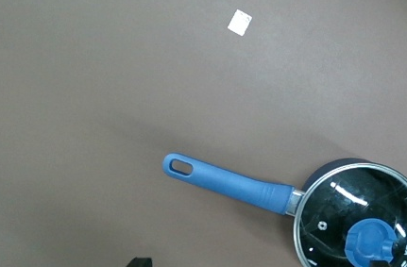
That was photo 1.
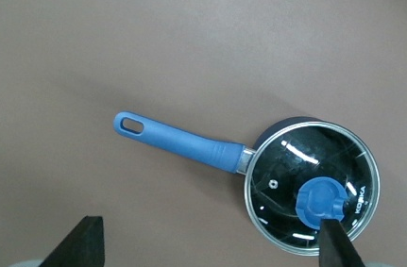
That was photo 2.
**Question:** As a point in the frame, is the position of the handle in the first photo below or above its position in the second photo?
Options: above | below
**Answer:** below

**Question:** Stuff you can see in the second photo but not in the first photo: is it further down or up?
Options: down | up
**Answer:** down

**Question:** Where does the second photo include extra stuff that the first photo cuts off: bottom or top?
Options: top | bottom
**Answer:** bottom

